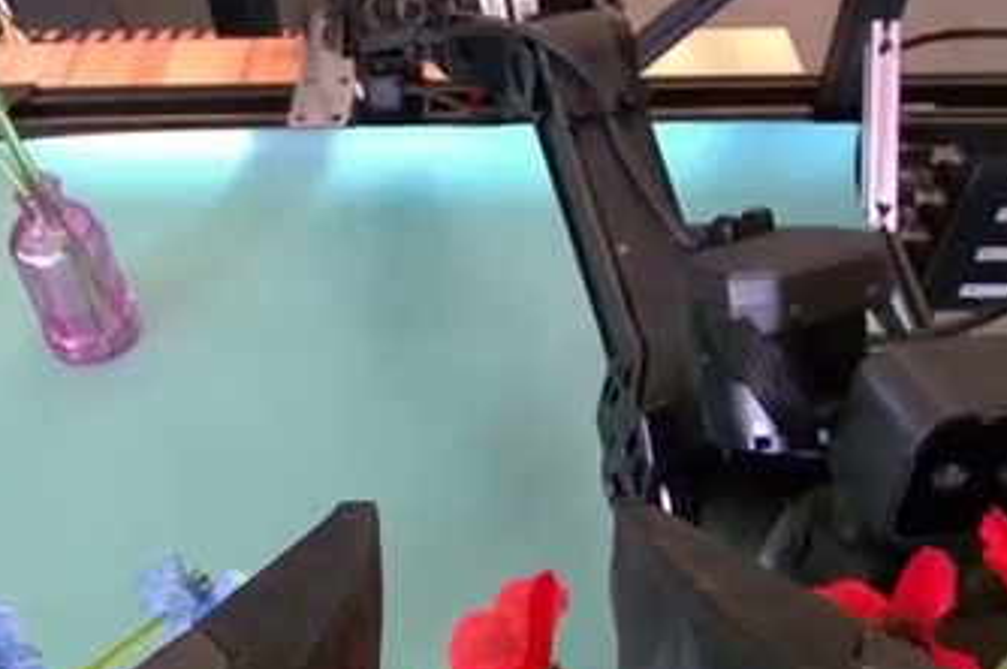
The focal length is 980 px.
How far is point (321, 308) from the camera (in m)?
0.685
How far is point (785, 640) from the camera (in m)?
0.072
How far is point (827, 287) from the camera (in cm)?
29.3
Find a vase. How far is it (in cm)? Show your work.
Position in the image: (79, 290)
Edges: (33, 190), (106, 359)
Size in pixels = sqrt((106 - 33)^2 + (359 - 190)^2) = 184 px
True size ≈ 12.3 cm
Depth = focal length * true size / size in pixels = 980 * 12.3 / 184 = 65.5 cm
